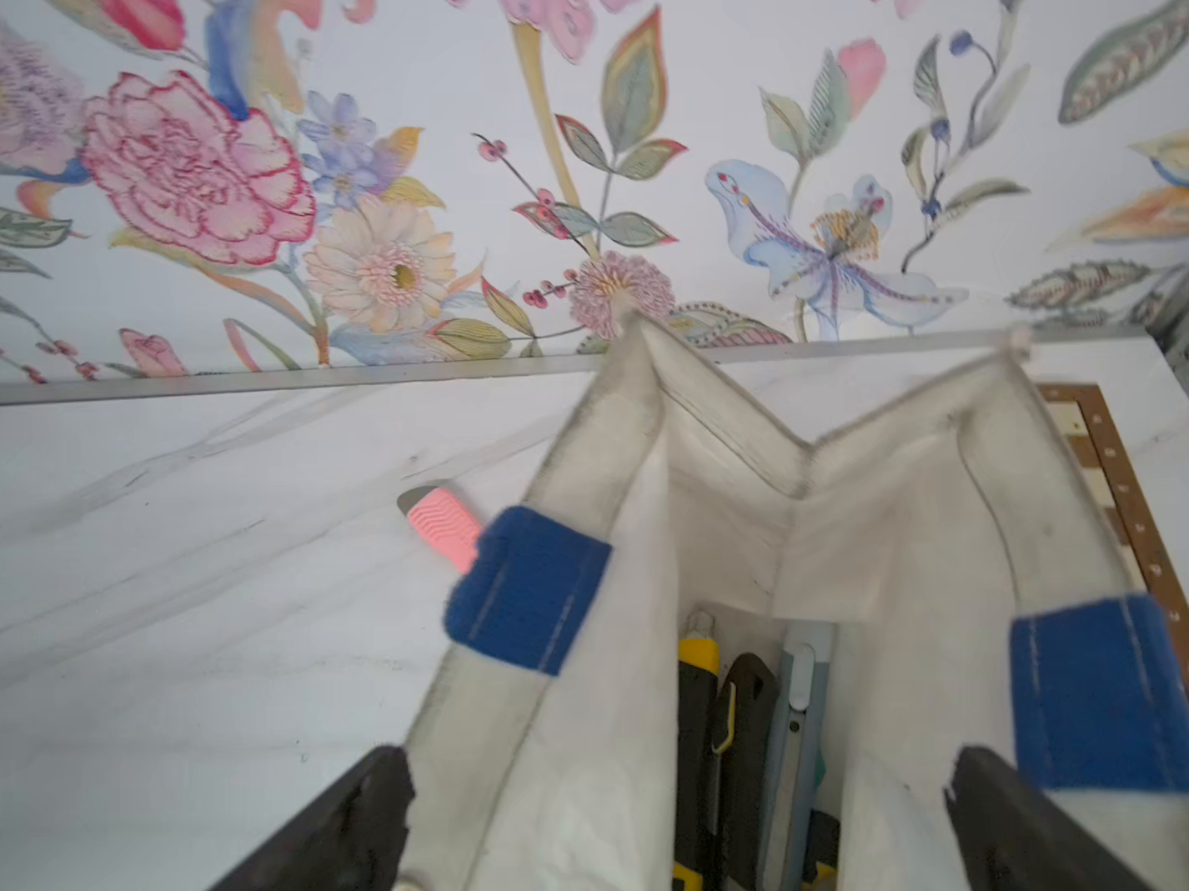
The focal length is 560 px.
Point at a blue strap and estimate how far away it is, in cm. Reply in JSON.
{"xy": [525, 593], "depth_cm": 15.3}
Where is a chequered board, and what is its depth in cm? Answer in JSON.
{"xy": [1076, 405], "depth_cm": 38.4}
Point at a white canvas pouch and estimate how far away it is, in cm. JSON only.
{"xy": [520, 773], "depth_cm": 15.1}
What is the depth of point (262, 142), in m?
0.38
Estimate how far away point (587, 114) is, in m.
0.37
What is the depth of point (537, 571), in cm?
15.5
